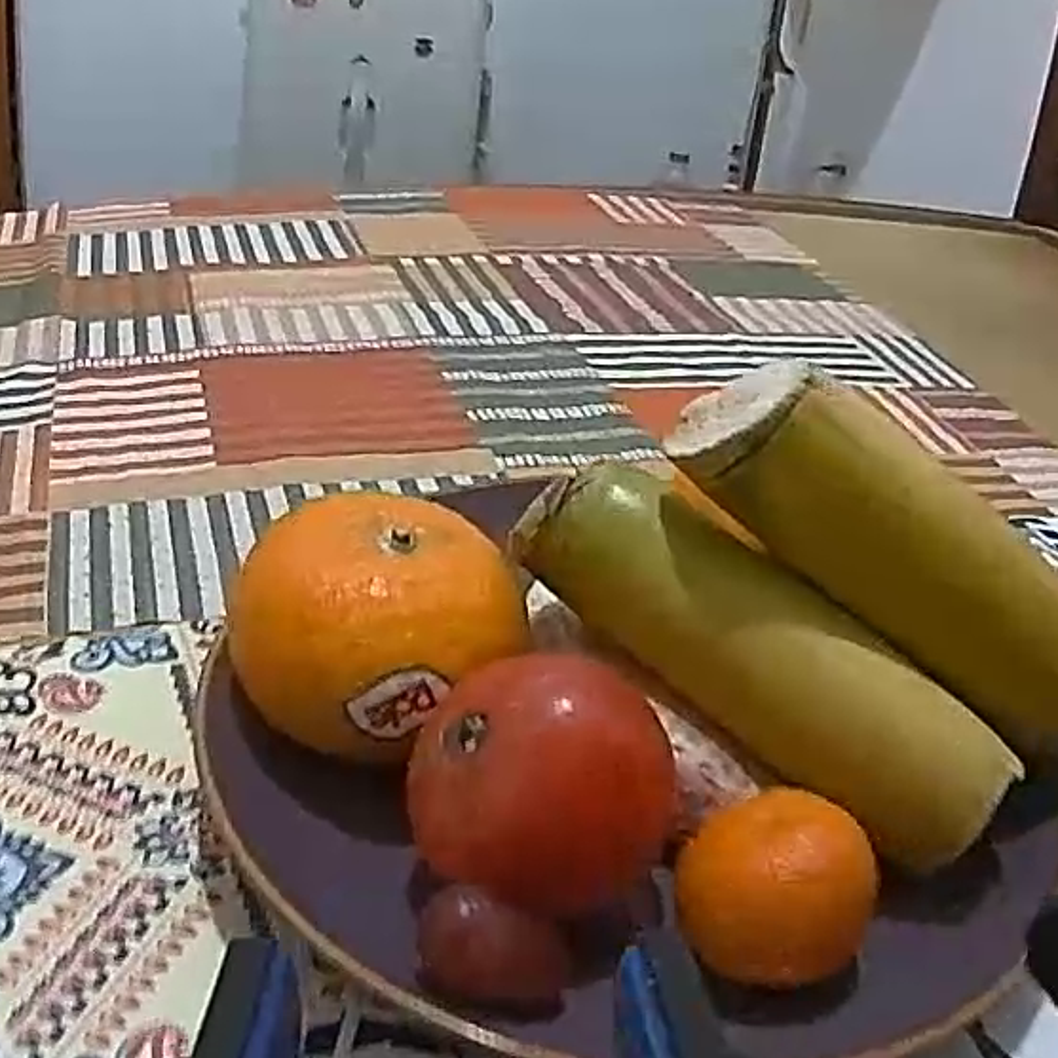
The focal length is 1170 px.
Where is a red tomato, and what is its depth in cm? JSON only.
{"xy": [540, 783], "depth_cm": 19.5}
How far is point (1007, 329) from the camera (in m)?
1.13
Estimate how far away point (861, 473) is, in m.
0.21
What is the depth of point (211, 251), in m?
1.06
